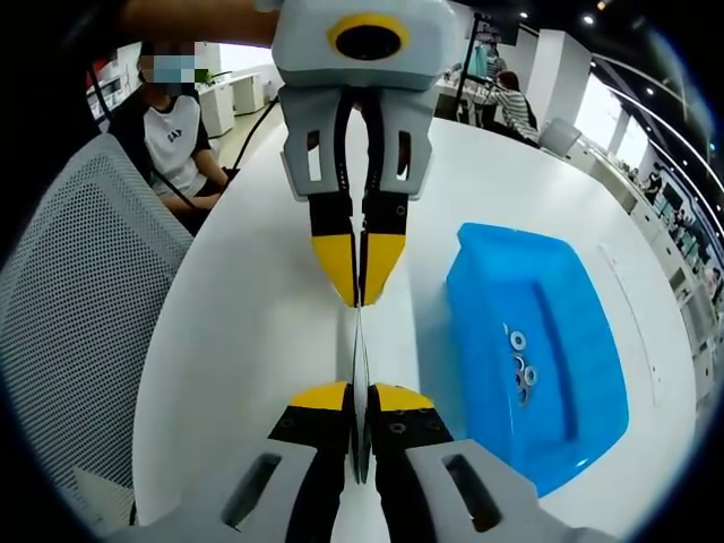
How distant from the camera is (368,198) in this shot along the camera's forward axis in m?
0.119

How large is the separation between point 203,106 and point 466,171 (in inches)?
133.43

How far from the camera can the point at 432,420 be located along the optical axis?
0.070 metres

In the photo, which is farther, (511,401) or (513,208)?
(513,208)

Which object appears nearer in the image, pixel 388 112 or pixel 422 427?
pixel 422 427

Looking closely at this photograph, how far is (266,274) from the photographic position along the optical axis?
175mm

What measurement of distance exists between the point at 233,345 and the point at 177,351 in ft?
0.163

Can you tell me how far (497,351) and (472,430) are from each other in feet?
0.177

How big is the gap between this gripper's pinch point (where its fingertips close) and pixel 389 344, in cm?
3.2

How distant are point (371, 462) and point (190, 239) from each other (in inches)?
9.77

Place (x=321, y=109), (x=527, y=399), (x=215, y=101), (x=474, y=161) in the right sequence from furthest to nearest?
(x=215, y=101) > (x=474, y=161) > (x=527, y=399) > (x=321, y=109)

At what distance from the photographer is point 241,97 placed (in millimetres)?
2575

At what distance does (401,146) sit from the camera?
0.110 m

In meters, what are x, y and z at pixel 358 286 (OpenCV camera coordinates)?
(-0.003, 0.006, 0.140)

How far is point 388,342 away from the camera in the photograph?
14.9 cm

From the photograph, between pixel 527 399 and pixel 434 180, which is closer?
pixel 527 399

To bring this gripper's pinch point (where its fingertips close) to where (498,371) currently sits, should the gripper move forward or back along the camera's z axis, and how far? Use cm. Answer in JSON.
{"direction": "back", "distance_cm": 3.0}

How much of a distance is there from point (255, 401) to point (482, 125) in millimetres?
2474

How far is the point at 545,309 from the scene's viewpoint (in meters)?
0.167

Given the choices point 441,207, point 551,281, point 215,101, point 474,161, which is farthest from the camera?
point 215,101

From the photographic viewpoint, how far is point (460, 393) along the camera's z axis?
0.130m

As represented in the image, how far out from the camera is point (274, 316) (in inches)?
6.06

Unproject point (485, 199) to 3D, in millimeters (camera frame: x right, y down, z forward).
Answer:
(157, -99, 268)

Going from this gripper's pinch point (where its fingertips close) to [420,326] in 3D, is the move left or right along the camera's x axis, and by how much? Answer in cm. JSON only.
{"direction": "right", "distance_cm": 3.5}

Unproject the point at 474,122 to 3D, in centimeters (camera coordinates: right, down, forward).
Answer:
(100.9, -140.2, 167.7)

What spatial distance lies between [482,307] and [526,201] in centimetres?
27.8

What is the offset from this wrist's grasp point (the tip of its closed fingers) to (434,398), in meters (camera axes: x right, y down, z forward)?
(0.039, 0.013, 0.002)
